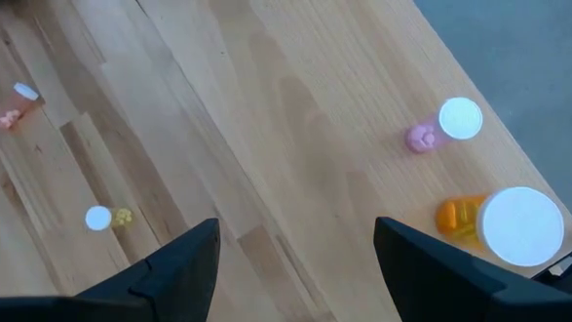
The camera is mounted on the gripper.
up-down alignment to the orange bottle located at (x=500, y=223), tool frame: Down: 3.4cm
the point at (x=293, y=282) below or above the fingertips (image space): Below
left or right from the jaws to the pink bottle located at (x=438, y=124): Right
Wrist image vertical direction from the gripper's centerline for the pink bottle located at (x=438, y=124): Up
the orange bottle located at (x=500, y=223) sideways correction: Right: 12.1cm
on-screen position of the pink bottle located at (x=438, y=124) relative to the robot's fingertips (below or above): Above
